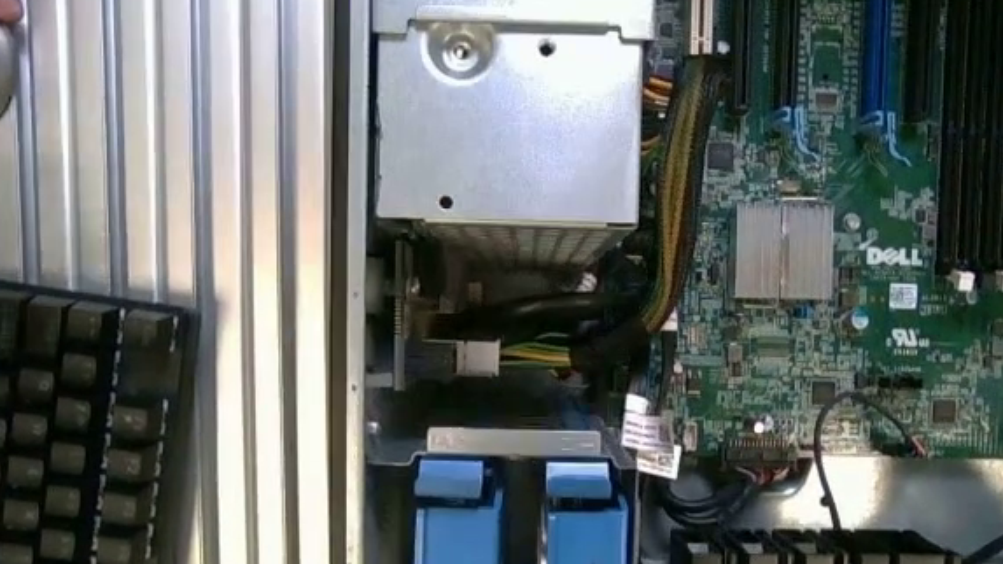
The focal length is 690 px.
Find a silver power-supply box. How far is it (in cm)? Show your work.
Location: (515, 32)
Opposite edges: (377, 97), (639, 97)
Size in the image = 639 - 377 = 262 px
True size: about 6.1 cm
Distance = focal length * true size / size in the image = 690 * 6.1 / 262 = 16.1 cm
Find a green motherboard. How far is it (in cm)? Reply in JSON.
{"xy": [977, 366], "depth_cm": 31.5}
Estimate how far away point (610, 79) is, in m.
0.16
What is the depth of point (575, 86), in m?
0.16
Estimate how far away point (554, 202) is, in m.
0.16
